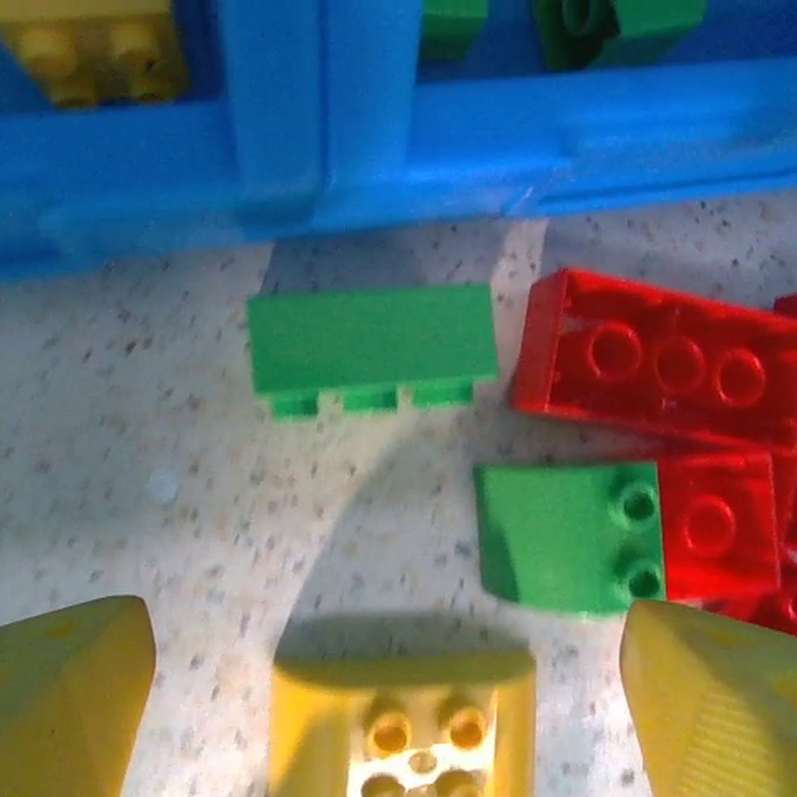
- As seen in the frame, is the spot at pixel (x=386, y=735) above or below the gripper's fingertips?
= Below.
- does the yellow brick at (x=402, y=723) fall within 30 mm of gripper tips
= No.
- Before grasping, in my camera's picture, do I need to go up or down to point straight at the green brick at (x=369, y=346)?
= up
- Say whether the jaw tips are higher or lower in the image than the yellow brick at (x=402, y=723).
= Higher.
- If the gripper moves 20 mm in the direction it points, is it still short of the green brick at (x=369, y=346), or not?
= Yes.
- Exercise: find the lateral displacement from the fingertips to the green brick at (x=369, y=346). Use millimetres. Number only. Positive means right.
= -4
